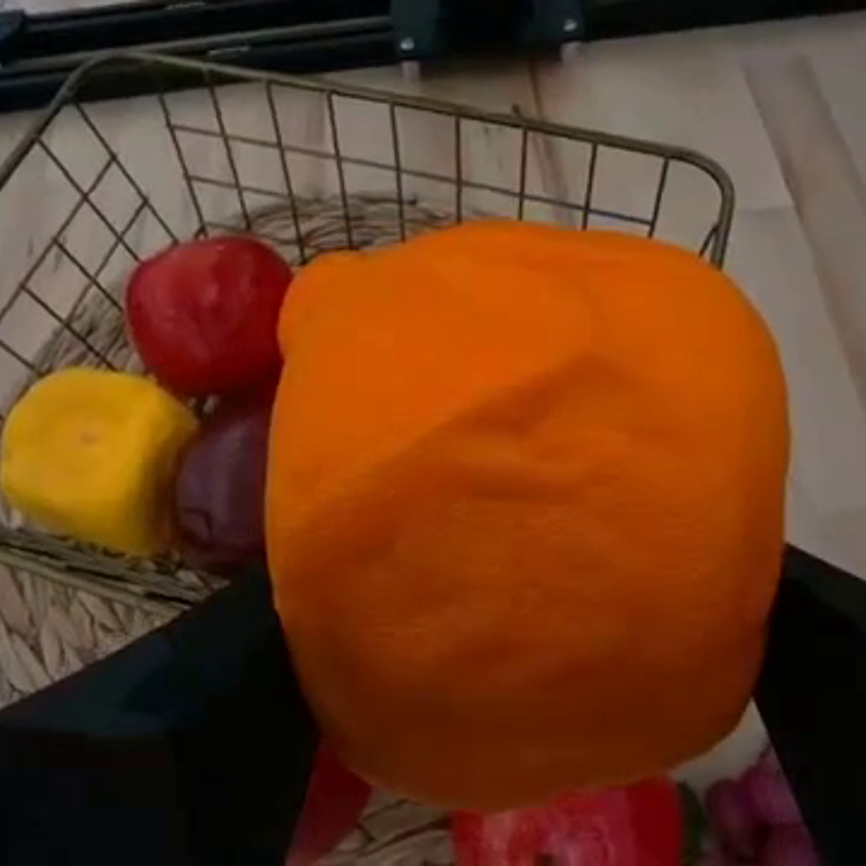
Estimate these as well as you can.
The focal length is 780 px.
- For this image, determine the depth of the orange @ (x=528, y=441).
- 7.6 centimetres.
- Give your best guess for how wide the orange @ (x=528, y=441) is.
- 5.4 centimetres.
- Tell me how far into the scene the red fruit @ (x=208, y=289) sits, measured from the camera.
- 34.5 centimetres.
